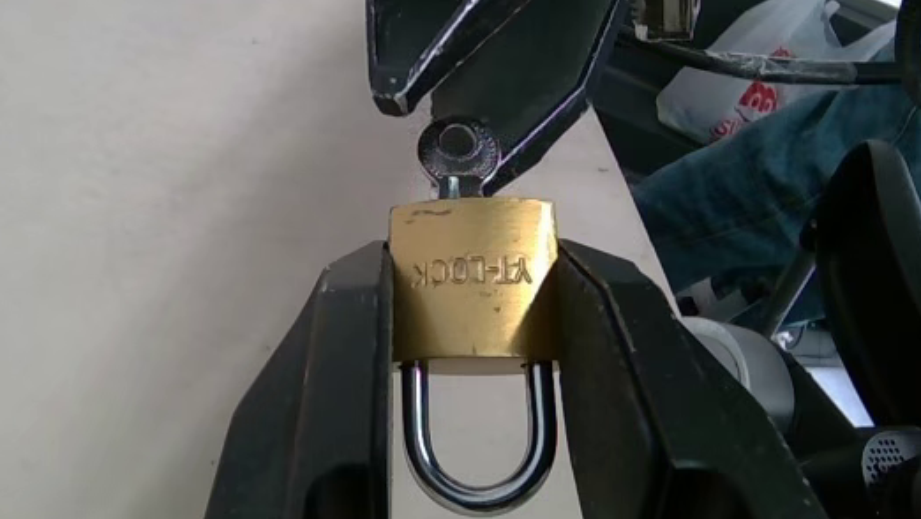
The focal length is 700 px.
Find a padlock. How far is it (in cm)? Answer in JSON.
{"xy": [471, 258], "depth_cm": 8.9}
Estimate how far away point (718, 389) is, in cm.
6.5
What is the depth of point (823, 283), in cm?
50.3
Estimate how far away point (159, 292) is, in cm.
20.5
